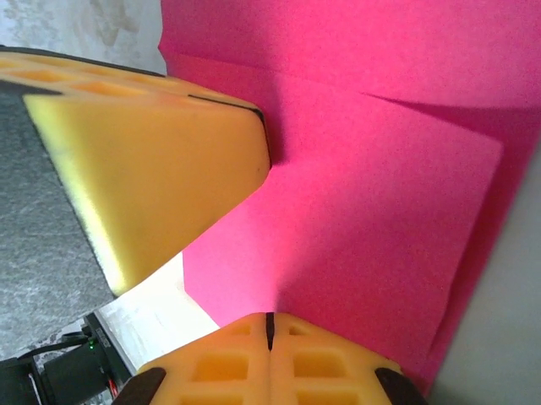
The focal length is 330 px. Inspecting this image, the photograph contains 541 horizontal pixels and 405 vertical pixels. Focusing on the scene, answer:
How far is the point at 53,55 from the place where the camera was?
0.085m

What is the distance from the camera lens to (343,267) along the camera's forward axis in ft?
0.227

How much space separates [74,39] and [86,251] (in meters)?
0.158

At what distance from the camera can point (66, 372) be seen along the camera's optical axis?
1.211 ft

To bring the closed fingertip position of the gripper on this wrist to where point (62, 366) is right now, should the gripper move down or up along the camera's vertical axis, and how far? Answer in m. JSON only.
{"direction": "down", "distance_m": 0.146}

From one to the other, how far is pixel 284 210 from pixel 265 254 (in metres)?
0.017

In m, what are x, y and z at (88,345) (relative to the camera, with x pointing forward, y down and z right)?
(0.399, 0.169, -0.221)

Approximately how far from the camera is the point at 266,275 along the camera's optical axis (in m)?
0.092

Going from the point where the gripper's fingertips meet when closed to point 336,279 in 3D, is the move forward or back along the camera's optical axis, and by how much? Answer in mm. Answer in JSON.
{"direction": "back", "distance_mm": 22}

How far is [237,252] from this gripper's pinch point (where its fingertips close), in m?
0.025

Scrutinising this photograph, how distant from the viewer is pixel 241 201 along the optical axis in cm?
7.0

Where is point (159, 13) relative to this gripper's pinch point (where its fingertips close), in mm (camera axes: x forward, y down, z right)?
(3, -92, -33)

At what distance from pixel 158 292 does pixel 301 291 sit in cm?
12.1

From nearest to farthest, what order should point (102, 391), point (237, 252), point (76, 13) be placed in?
point (237, 252)
point (76, 13)
point (102, 391)

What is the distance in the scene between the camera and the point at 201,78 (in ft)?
0.287

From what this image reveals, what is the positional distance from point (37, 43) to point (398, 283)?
28.4 cm

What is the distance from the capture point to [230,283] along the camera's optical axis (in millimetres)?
109

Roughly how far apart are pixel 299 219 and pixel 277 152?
1.6 centimetres

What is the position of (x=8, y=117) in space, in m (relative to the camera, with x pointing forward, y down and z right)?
(0.045, -0.012, -0.036)

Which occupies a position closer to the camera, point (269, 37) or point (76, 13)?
point (269, 37)

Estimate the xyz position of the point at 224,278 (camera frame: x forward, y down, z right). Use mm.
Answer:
(111, 24, -15)

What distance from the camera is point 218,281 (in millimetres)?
115

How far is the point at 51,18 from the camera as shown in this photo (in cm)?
18.4

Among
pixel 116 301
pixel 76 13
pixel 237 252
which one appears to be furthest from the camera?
pixel 116 301
